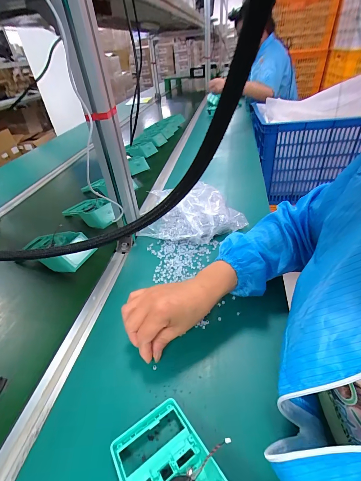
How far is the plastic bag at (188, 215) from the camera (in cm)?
56.1
